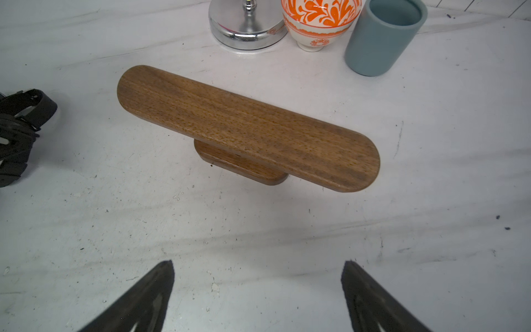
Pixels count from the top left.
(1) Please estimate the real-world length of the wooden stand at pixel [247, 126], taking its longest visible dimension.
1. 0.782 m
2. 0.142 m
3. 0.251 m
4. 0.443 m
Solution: 3.
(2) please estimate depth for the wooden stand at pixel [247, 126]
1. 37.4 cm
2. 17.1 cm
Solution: 2.
